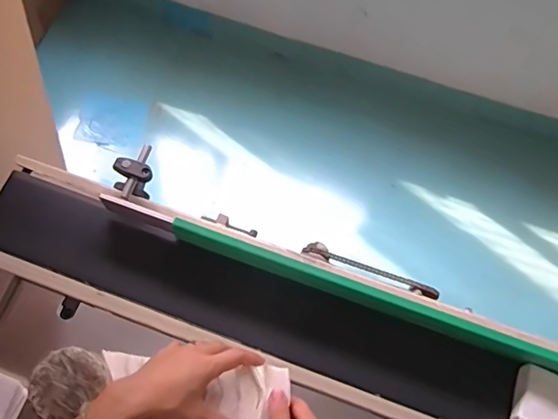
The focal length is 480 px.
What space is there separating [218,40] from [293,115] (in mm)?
441

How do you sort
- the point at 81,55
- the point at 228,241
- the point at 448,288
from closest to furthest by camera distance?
the point at 228,241
the point at 448,288
the point at 81,55

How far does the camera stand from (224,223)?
703 mm

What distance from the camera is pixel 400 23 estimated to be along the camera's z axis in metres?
1.853

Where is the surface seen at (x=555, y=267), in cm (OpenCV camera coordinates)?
(97.2, 20.9, 176.3)

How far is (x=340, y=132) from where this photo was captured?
205.1 cm

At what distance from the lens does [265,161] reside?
220.8 cm

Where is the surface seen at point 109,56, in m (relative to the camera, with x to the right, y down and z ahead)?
(-0.705, -0.629, 1.994)

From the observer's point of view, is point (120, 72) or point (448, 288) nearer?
point (448, 288)

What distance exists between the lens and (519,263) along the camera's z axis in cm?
172.5

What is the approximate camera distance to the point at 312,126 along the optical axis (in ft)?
6.842

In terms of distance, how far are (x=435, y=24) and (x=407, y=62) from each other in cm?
15.3

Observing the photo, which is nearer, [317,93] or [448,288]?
[448,288]

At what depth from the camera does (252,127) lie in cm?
217.9

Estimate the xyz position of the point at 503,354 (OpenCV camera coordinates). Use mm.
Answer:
(286, 186, 626)

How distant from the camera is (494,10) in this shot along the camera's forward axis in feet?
5.702

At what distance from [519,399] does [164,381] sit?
447 millimetres

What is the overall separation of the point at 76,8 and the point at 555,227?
200.6 cm

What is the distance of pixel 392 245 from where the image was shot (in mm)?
1831

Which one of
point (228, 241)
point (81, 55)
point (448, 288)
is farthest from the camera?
point (81, 55)

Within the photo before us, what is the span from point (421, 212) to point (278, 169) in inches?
26.27

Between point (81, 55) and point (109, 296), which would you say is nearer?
point (109, 296)

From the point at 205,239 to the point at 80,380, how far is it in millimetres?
228
